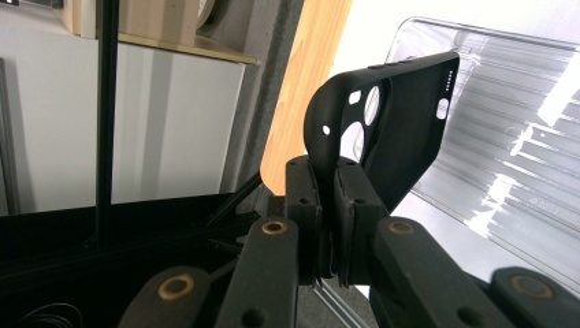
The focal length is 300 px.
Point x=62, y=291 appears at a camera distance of 0.970 meters.
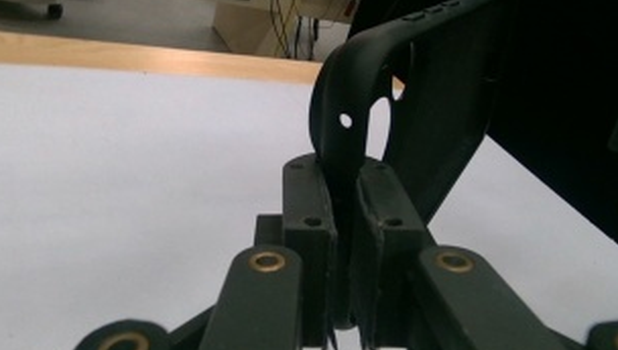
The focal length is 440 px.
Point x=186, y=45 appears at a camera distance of 1.821 meters.
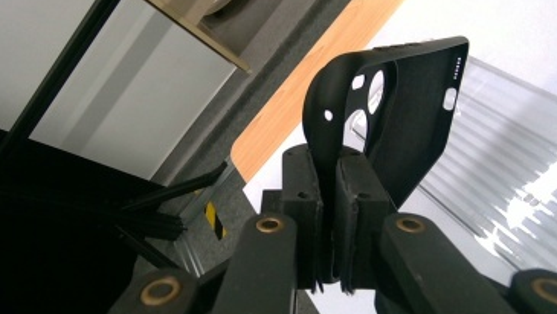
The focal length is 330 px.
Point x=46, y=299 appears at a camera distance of 1.000 meters.
